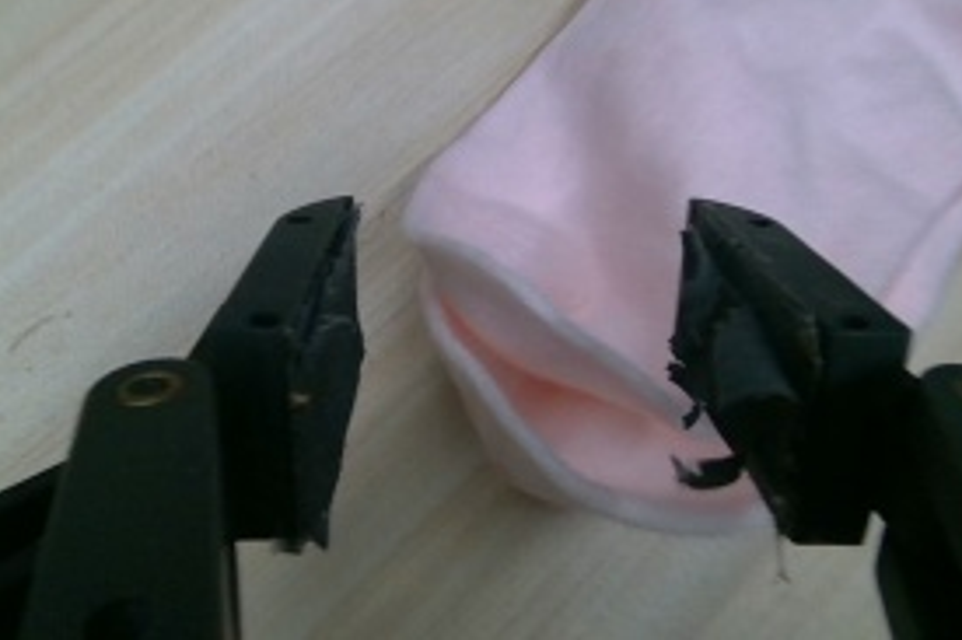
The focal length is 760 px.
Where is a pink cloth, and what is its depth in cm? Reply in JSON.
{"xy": [792, 71], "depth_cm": 15.7}
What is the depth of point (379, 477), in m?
0.14
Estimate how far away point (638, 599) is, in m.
0.13
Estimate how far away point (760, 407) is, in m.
0.08
